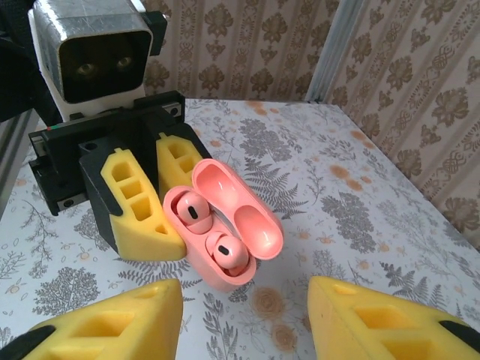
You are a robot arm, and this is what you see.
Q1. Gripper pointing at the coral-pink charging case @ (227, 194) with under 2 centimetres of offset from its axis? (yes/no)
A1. yes

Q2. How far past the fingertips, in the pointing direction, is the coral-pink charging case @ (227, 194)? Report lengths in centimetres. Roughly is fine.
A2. about 7 centimetres

